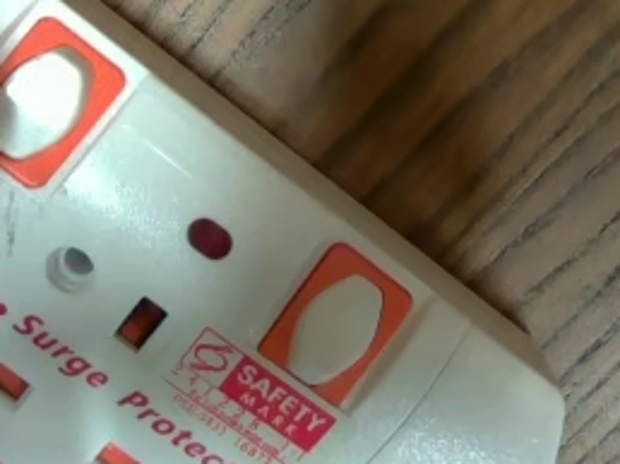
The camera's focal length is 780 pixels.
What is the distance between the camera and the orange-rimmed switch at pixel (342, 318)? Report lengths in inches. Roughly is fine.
Its depth is about 5 inches.

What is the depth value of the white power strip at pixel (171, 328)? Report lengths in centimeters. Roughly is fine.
Its depth is about 12 centimeters.

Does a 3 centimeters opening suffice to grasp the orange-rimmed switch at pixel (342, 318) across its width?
Yep

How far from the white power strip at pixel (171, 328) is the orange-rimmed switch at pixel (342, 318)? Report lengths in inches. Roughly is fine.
roughly 1 inch

